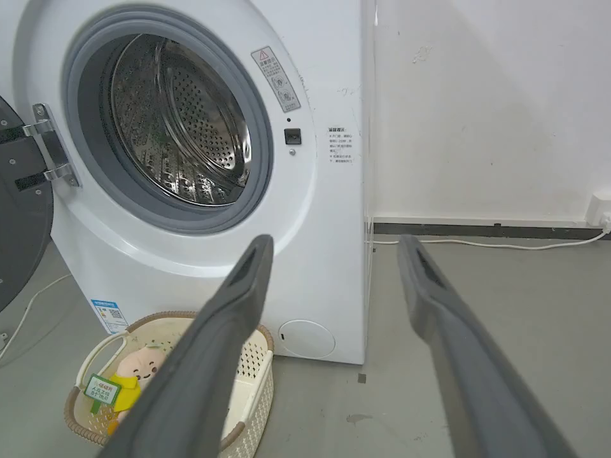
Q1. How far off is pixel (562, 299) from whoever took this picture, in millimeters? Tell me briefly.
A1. It's roughly 721 mm from the lens.

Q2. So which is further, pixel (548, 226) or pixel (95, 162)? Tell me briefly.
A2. Pixel (548, 226), I'd say.

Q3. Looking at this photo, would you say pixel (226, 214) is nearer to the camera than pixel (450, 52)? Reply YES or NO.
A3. YES

